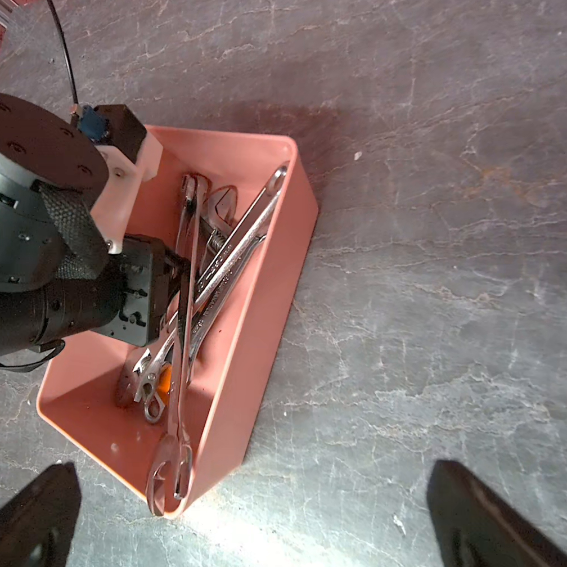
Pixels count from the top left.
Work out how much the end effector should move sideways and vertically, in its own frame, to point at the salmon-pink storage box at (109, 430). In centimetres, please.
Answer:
Go 11.0 cm to the left and 15.0 cm down.
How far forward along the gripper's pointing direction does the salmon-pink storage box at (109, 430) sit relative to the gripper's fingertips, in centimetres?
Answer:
15.2 cm in the pointing direction.
